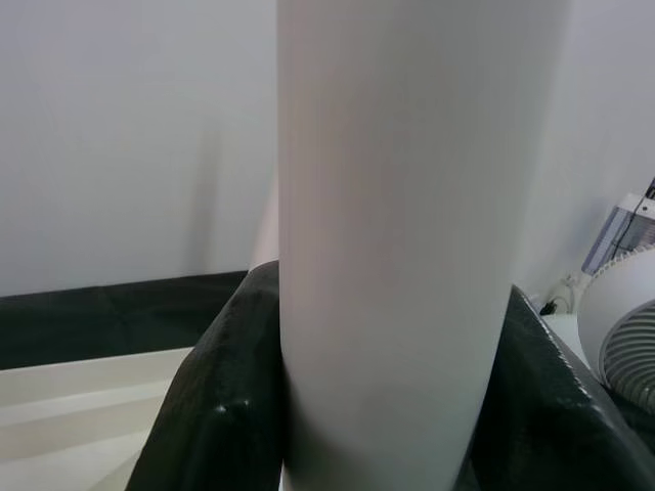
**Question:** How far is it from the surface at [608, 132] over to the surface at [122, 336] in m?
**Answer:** 0.984 m

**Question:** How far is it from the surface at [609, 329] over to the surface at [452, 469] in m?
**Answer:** 0.643 m

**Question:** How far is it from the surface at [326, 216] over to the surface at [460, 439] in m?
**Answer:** 0.038 m

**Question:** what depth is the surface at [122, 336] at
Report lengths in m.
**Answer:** 0.495 m

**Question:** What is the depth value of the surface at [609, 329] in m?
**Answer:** 0.581 m

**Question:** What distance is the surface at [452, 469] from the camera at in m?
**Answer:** 0.062 m

